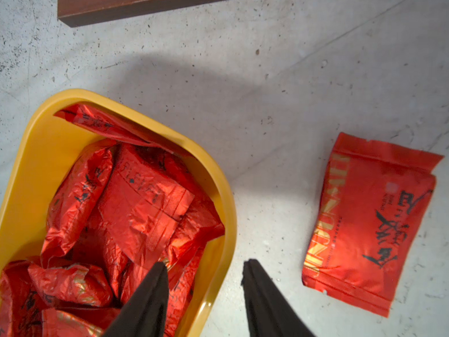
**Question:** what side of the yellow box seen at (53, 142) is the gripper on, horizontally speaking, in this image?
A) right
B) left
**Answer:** A

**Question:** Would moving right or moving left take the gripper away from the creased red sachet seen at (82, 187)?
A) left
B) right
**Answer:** B

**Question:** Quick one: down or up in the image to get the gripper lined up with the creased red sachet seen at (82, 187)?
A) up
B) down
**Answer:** A

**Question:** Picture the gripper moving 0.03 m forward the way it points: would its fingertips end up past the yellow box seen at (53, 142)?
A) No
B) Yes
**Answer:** A

